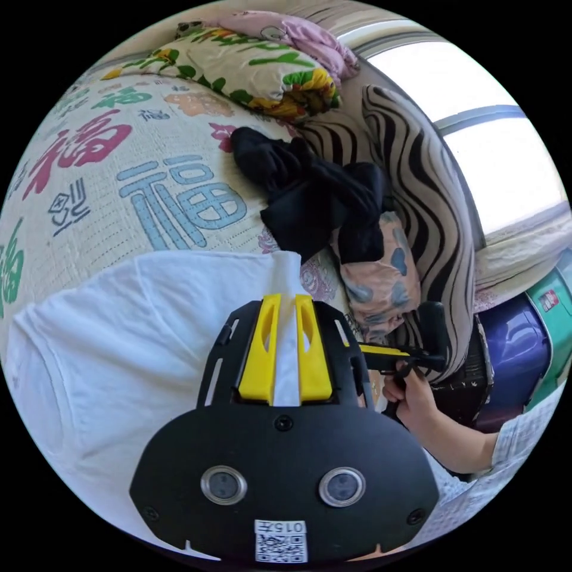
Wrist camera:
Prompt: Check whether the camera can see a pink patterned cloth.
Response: Yep.

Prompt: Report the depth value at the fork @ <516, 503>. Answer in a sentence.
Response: No fork in view, so I can't say.

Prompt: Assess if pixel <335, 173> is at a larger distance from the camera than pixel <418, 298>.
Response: Nope.

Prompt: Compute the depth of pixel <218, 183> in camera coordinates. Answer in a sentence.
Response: The scene depth at pixel <218, 183> is 22.0 centimeters.

